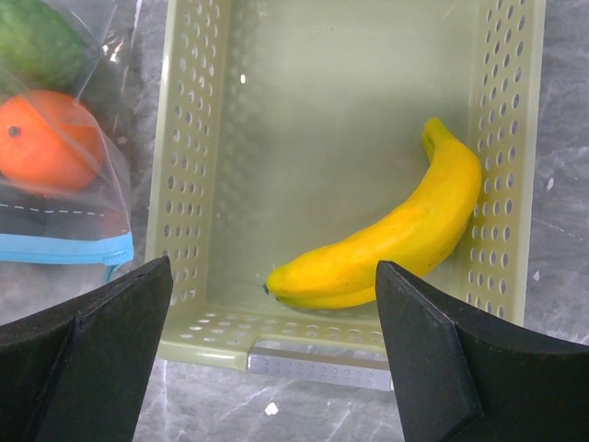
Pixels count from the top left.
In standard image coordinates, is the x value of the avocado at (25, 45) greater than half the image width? no
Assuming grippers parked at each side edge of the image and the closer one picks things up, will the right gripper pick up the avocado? no
